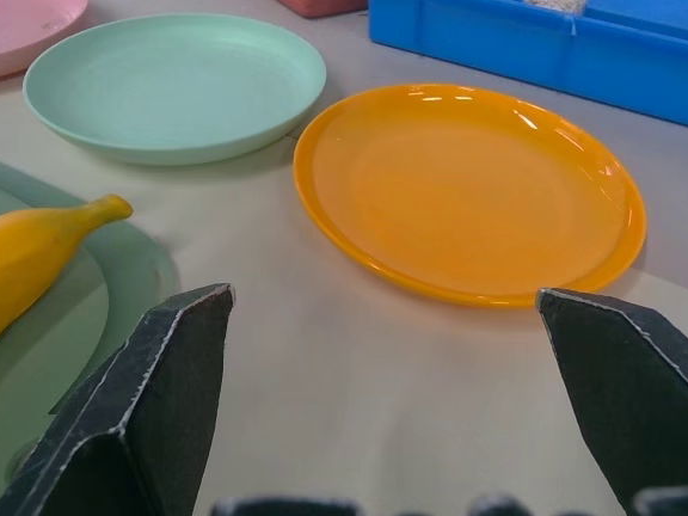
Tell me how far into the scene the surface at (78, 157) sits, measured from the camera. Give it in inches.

About 11.0 inches.

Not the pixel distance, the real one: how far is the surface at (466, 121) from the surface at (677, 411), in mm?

About 293 millimeters.

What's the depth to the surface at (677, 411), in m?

About 0.063 meters.

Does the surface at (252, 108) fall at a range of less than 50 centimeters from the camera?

Yes.

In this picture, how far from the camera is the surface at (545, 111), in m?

About 0.315 meters.

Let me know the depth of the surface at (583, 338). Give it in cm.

About 8.5 centimeters.

